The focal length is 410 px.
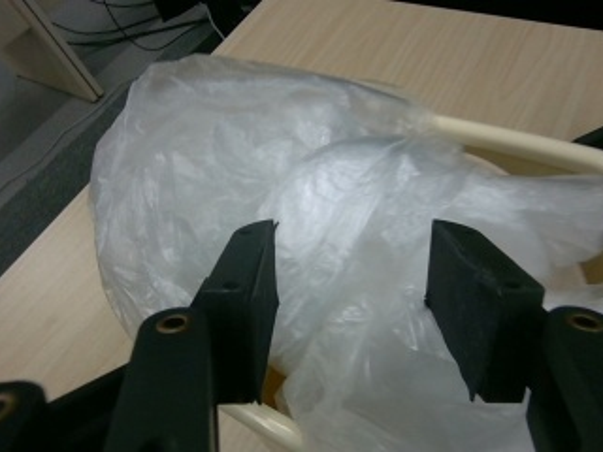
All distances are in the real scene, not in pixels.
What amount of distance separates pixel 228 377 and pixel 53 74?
6.133 ft

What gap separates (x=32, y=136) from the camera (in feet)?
5.159

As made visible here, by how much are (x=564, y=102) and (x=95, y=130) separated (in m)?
1.534

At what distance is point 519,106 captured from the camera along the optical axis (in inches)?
14.79

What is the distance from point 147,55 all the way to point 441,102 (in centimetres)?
160.4

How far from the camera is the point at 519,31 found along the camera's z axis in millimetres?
428

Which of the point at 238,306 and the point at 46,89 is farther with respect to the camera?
the point at 46,89

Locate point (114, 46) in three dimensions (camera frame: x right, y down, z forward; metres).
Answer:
(-0.796, -0.766, 1.773)

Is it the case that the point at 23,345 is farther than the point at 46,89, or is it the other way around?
the point at 46,89

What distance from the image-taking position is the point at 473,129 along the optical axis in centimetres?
18.5

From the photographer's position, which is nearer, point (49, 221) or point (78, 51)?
point (49, 221)

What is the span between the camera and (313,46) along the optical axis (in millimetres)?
484

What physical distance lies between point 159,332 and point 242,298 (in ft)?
0.047

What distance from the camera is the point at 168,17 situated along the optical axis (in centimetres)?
151.3

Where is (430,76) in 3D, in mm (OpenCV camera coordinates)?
(135, -156, 420)

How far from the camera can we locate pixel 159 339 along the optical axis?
0.212 feet

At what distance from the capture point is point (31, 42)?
146.7cm
